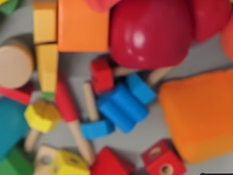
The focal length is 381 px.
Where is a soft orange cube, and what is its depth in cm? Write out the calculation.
Pixel: (207, 113)
Edges: (198, 75), (221, 155)
Apparent size = sqrt((221 - 198)^2 + (155 - 75)^2) = 83 px
Real size ≈ 9.0 cm
Depth = focal length * real size / apparent size = 381 * 9.0 / 83 = 41.3 cm
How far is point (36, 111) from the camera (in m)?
0.391
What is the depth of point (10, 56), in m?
0.360
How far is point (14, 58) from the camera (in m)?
0.361
